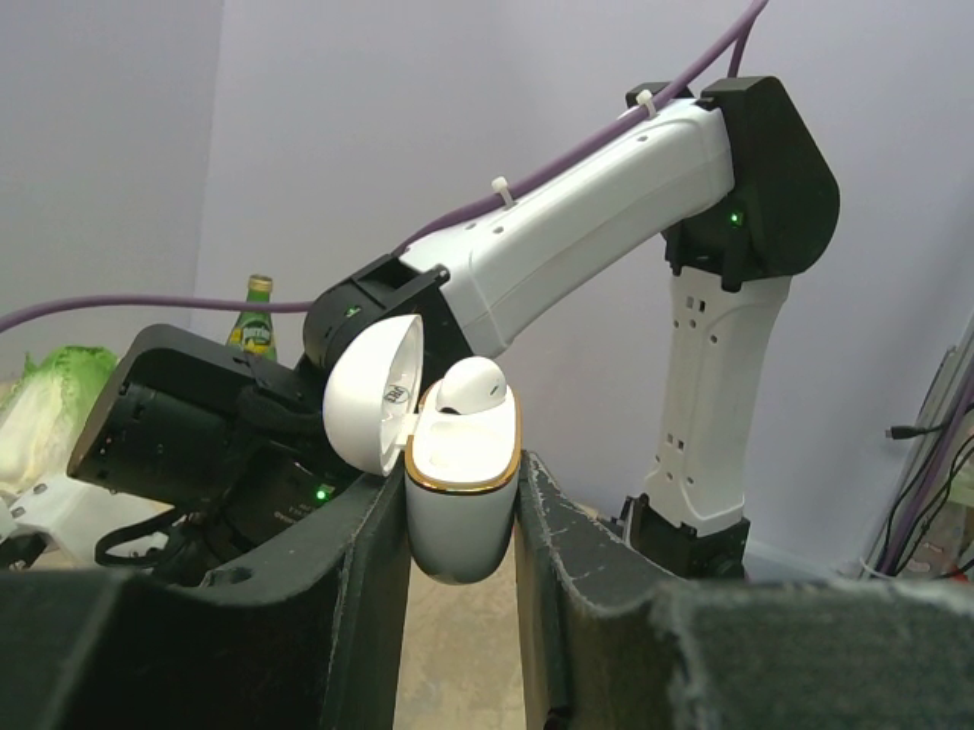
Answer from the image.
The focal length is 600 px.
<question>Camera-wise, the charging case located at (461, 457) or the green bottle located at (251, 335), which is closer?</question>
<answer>charging case</answer>
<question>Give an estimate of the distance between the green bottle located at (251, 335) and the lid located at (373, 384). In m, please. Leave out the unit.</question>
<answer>0.64</answer>
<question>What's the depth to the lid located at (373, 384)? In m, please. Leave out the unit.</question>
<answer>0.12</answer>
